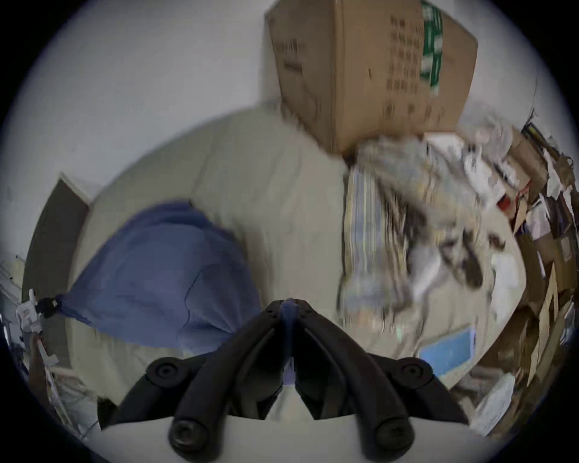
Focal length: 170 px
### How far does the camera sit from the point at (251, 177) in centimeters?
39.9 cm

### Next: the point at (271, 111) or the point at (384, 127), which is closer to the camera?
the point at (384, 127)

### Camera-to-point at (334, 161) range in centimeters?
39.5 cm

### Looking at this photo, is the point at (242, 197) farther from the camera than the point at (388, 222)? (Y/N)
Y

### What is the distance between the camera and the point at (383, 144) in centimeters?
29.4 cm

